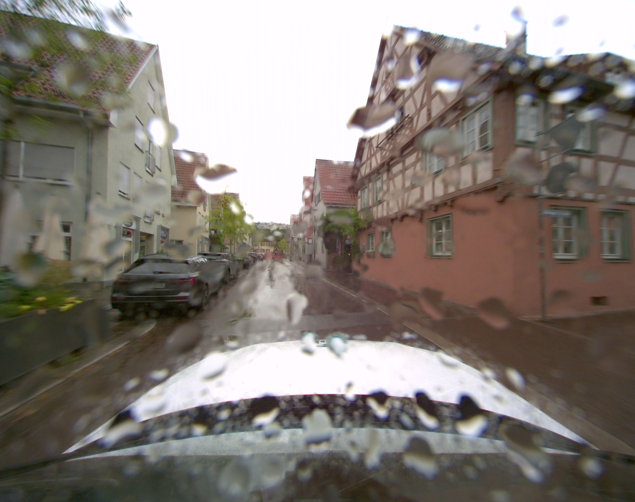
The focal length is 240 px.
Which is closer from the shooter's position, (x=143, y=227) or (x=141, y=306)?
(x=141, y=306)

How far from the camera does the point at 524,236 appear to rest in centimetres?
536

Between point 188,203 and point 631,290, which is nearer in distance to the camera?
point 631,290

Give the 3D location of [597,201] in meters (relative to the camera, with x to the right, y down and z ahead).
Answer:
(6.79, -1.18, 5.86)

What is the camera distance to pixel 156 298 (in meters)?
5.21

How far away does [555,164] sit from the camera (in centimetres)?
462

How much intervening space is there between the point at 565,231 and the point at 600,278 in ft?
4.25

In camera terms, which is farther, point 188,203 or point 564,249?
point 188,203

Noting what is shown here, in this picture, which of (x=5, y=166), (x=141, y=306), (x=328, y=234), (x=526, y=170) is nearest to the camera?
(x=5, y=166)

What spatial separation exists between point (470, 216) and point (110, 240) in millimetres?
7913

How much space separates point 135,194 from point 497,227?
1492 centimetres

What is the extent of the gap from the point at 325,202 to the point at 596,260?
17366 mm

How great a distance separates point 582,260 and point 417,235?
407 centimetres

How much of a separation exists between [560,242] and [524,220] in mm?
1358

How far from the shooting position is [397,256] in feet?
32.3

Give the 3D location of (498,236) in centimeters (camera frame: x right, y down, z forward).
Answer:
(416, -31, 560)

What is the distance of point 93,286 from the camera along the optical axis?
4.43m

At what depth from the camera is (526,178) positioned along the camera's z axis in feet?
18.1

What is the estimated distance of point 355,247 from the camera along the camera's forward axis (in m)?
14.5

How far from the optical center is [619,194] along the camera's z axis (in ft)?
20.4

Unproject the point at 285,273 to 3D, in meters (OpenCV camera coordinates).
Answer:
(-2.73, 1.72, 17.60)

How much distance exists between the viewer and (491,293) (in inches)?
224

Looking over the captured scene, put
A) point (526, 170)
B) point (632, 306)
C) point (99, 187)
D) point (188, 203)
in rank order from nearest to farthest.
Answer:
point (526, 170), point (632, 306), point (99, 187), point (188, 203)
